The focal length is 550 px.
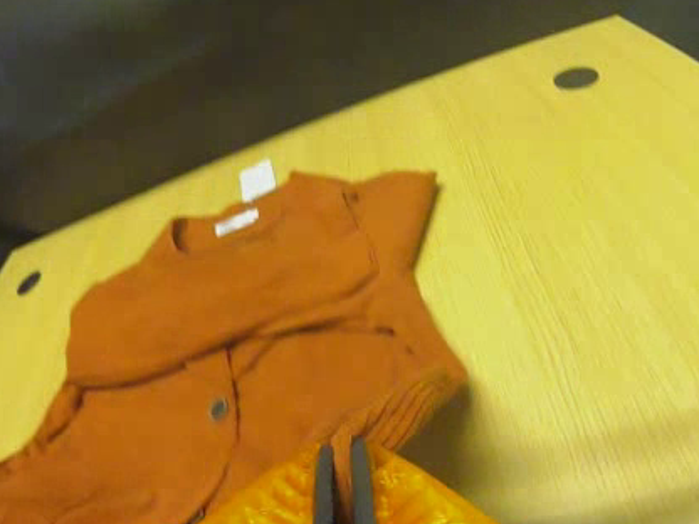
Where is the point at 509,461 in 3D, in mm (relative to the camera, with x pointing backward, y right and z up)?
(-306, 99, -142)

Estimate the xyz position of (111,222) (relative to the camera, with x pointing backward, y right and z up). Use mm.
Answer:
(-806, -381, 67)

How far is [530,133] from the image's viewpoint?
1.788 feet

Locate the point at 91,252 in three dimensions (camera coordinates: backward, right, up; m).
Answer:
(-0.751, -0.388, 0.010)

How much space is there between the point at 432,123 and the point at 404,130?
0.123 ft

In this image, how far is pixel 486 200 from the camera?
0.497 m

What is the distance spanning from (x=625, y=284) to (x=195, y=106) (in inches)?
23.59

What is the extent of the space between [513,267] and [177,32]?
1.684ft

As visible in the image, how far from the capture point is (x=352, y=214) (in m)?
0.539

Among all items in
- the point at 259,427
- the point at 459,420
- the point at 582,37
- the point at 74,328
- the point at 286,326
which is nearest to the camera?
the point at 459,420

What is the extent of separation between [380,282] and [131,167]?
527 millimetres

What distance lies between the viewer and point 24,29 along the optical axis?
561 millimetres

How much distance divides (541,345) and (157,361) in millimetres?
336

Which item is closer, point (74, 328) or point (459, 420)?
point (459, 420)

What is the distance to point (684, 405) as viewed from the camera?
278 mm

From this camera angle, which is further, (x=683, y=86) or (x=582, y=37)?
(x=582, y=37)

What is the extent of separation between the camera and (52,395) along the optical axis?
52.2 centimetres

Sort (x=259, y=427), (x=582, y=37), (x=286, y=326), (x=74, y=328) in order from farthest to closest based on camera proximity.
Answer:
1. (x=582, y=37)
2. (x=74, y=328)
3. (x=286, y=326)
4. (x=259, y=427)

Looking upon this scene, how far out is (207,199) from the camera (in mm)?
728

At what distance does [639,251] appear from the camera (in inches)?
14.86

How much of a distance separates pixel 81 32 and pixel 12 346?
495 mm

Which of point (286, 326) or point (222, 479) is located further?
point (286, 326)

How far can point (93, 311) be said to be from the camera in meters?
0.556
